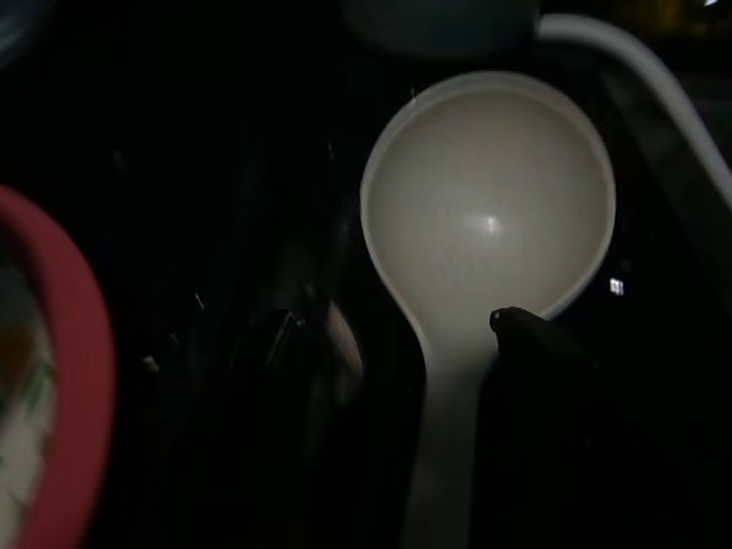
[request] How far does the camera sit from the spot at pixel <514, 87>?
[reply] Seen from the camera, the spot at pixel <514, 87> lies at a depth of 165 millimetres.
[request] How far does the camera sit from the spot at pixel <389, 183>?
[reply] Seen from the camera, the spot at pixel <389, 183> lies at a depth of 171 millimetres.
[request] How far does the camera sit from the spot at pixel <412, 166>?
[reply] Seen from the camera, the spot at pixel <412, 166> lies at a depth of 172 millimetres.
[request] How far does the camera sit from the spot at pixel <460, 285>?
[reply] Seen from the camera, the spot at pixel <460, 285> lies at a depth of 169 millimetres.
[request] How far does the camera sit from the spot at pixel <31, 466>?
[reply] Seen from the camera, the spot at pixel <31, 466> lies at a depth of 134 millimetres.
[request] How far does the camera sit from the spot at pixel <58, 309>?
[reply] Seen from the camera, the spot at pixel <58, 309> lies at a depth of 157 millimetres.
